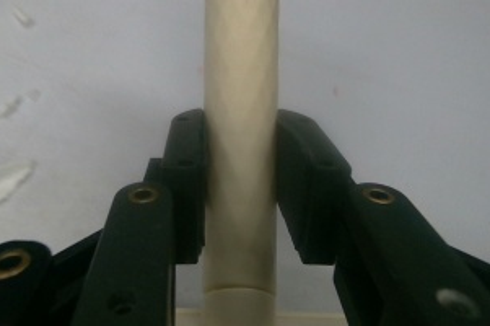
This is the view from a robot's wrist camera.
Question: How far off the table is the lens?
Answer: 0.149 m

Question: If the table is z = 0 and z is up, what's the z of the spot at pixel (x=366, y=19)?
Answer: 0.000 m

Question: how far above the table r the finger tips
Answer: 0.052 m

